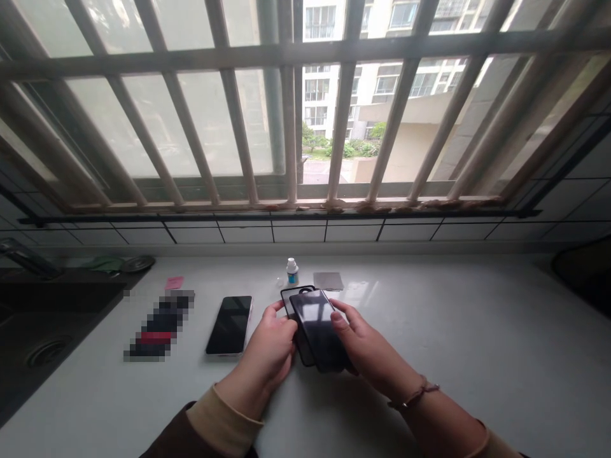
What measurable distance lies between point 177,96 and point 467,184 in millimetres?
669

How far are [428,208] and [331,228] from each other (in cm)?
24.9

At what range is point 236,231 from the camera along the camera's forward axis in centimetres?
57.9

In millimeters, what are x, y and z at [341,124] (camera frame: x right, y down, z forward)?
(69, -271, 408)

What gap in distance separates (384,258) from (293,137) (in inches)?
19.86

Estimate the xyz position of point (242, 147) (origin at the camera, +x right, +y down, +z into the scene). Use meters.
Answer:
(-0.135, -0.231, 0.422)

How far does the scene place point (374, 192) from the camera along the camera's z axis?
52.6cm

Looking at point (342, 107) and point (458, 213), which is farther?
point (458, 213)

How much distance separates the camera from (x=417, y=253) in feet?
2.116

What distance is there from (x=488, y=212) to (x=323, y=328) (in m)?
0.561

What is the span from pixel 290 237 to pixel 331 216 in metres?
0.147

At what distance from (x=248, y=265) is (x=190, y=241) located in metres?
0.203

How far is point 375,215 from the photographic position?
0.557 m

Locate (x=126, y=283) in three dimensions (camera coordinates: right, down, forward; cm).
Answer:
(-48.0, 19.5, 50.3)

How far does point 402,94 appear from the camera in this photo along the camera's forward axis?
380 millimetres

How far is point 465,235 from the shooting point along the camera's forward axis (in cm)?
63.2

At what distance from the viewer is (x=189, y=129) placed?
0.392m

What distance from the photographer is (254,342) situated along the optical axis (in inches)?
11.84

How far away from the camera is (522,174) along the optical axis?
1.651ft
